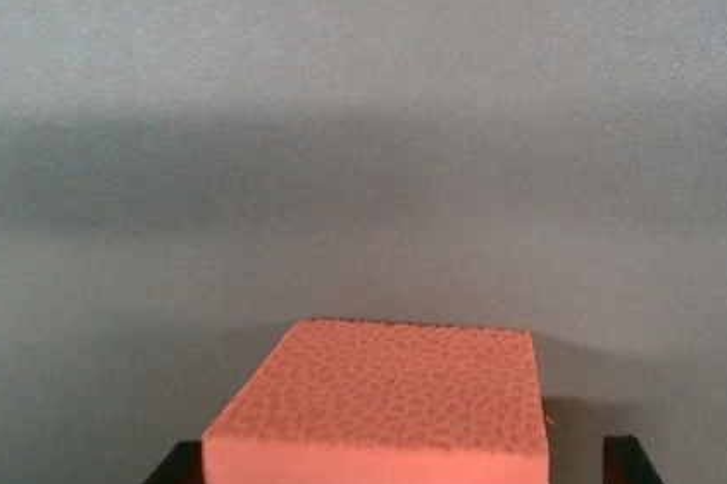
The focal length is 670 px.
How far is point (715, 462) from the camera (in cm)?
16.5
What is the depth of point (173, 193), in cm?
16.4
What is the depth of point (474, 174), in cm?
15.8
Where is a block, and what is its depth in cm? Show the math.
Location: (378, 457)
Edge pixels: (205, 468), (546, 468)
Apparent span = 546 - 205 = 341 px
Physical span ≈ 5.9 cm
Depth = focal length × physical span / apparent span = 670 × 5.9 / 341 = 11.6 cm
